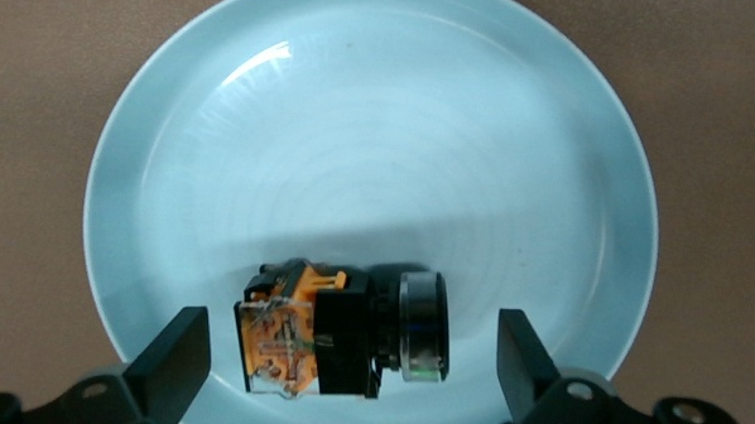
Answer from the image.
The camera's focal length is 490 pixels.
How far from the camera would you say the orange switch at <342, 331> is? Report lengths in cm.

15.1

